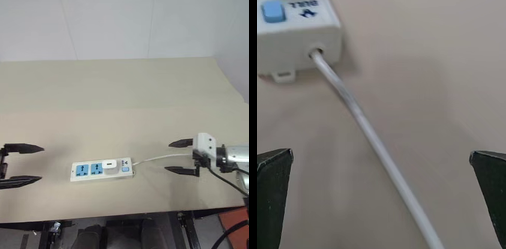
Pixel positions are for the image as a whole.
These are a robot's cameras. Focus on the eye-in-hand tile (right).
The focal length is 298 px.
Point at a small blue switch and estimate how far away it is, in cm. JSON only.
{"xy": [273, 11], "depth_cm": 17.8}
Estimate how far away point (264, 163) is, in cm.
7.8
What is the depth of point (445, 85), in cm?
21.8
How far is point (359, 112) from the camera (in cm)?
17.5
